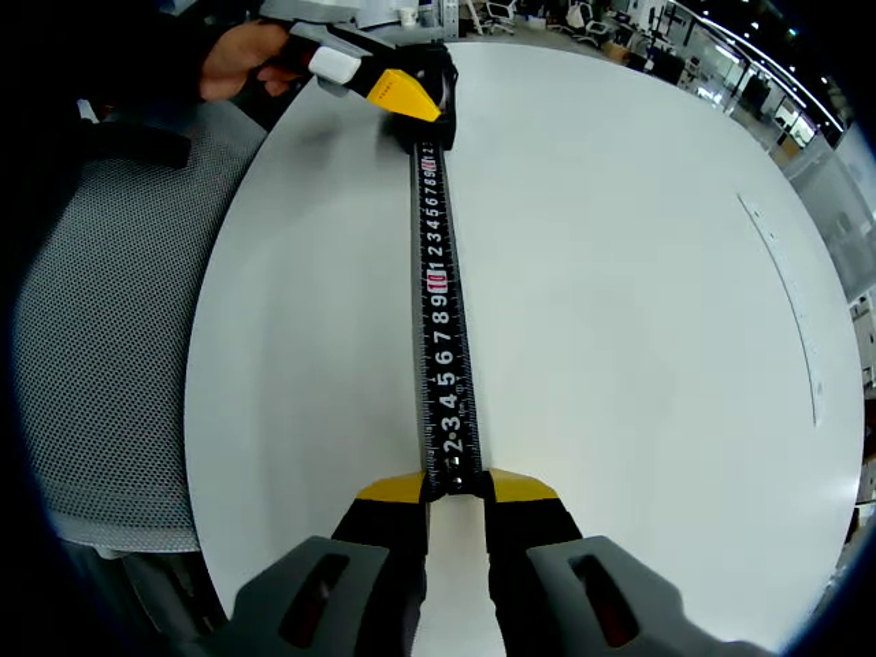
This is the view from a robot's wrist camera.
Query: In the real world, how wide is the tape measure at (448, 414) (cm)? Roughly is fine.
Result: The tape measure at (448, 414) has a width of 2 cm.
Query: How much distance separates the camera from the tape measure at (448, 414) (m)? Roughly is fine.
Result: The camera sees the tape measure at (448, 414) at a depth of 0.12 m.
